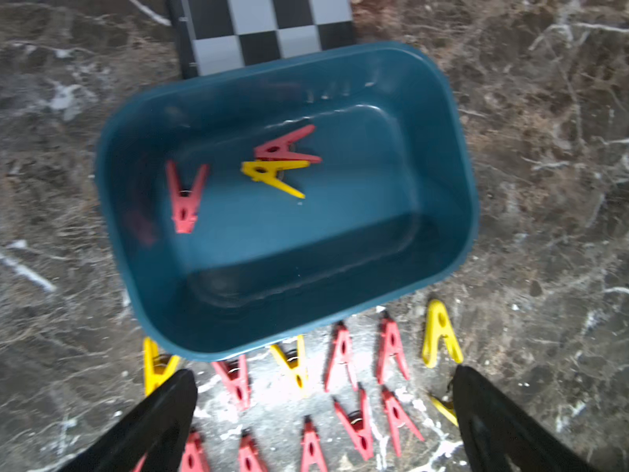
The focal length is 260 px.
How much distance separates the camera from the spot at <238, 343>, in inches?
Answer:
6.9
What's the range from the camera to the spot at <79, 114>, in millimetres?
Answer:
216
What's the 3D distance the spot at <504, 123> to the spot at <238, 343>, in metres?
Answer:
0.319
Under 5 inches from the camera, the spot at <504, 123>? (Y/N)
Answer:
N
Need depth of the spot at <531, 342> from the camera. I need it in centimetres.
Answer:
28.0
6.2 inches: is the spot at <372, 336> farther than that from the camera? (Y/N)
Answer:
Y
